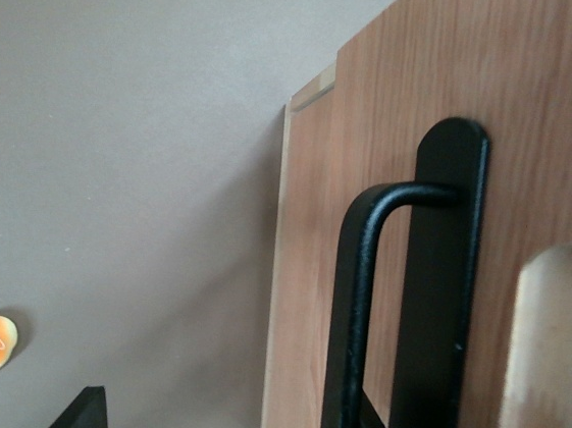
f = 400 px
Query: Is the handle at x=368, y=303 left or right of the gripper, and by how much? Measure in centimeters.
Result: Right by 4.7cm.
